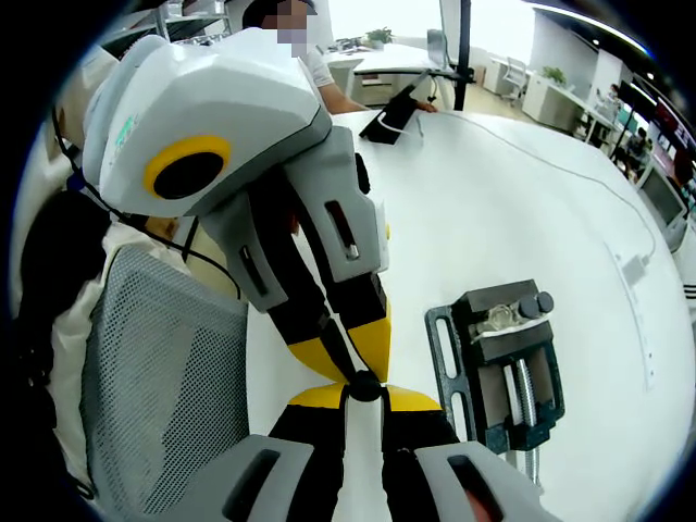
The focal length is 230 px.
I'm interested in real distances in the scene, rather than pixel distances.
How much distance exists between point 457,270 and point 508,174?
24.5cm

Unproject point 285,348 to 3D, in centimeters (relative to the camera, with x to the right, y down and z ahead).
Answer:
(-7.3, 7.2, 21.1)

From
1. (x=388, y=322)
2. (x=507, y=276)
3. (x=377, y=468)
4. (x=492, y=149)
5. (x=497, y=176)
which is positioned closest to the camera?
(x=388, y=322)

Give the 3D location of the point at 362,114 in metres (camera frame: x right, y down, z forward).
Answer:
(0.006, -0.384, 0.454)

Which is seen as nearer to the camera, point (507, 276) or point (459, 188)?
point (507, 276)

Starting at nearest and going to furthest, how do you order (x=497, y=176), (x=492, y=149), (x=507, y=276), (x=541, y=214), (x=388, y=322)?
(x=388, y=322)
(x=507, y=276)
(x=541, y=214)
(x=497, y=176)
(x=492, y=149)

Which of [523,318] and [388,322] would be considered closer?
[388,322]

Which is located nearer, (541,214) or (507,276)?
(507,276)

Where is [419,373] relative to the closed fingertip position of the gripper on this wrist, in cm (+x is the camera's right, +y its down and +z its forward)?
(4.9, 2.6, 6.4)

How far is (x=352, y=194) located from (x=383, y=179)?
25.6 cm

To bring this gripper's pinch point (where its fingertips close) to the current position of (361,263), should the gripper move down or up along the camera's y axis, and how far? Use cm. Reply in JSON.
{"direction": "up", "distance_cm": 6.7}

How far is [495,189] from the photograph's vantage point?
29.7cm

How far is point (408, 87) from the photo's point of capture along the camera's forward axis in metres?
0.276

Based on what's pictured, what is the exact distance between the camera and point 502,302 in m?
0.168

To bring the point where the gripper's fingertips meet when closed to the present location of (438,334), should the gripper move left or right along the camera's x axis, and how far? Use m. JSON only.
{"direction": "right", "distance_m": 0.069}

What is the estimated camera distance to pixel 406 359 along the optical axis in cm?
19.7

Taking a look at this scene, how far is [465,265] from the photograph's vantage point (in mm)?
238

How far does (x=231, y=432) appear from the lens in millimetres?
178

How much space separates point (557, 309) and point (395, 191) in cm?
26.5

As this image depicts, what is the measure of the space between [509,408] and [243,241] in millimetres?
227

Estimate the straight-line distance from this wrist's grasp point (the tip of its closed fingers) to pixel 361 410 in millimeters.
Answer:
77

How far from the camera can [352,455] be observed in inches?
6.17

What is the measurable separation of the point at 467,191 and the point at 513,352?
0.238 meters

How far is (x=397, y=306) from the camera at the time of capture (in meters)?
0.223

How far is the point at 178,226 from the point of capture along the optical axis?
1266 mm

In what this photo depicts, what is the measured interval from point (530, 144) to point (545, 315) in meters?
0.497

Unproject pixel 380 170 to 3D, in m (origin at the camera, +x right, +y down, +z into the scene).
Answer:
(0.031, -0.163, 0.329)
